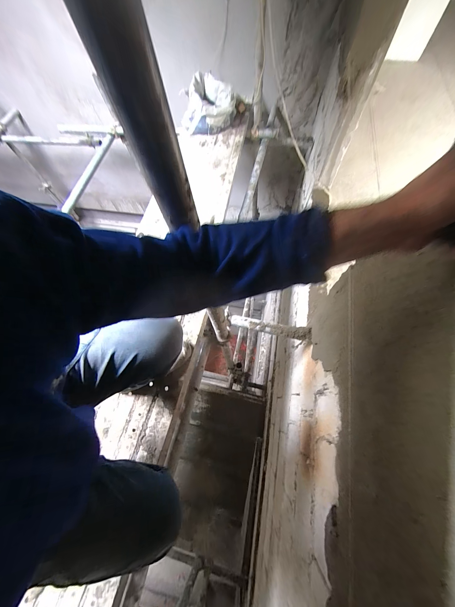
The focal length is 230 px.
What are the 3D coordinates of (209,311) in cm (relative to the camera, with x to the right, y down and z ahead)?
(-5.0, 2.1, 63.0)

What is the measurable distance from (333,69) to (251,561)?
3102 millimetres

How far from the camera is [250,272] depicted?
252 millimetres

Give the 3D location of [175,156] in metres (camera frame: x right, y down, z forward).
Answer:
(-0.053, -0.150, 0.231)

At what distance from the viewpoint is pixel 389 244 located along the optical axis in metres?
0.220

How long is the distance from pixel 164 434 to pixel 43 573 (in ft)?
1.388

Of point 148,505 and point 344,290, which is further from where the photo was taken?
point 344,290

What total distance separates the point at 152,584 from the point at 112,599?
171.1 centimetres

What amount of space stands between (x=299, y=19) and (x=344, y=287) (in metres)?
1.808

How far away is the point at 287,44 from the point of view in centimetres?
149.3

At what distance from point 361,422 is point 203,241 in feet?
1.406

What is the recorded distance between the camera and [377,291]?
43.9 cm

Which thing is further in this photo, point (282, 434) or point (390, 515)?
point (282, 434)

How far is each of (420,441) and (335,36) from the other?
2.054 m

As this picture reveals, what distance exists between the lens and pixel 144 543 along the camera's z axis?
360 mm

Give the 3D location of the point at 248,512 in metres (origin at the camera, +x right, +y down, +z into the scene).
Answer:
(0.156, 1.531, 1.656)

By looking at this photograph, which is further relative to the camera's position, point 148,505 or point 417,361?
point 148,505

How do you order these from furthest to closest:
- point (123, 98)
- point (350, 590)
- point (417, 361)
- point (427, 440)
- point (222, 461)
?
1. point (222, 461)
2. point (350, 590)
3. point (417, 361)
4. point (427, 440)
5. point (123, 98)

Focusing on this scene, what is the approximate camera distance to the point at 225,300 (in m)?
0.272

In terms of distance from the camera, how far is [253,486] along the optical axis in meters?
1.726

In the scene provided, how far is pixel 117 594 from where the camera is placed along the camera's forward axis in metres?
0.580

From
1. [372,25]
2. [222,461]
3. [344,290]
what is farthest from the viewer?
[222,461]

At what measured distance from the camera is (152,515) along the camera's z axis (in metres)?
0.387
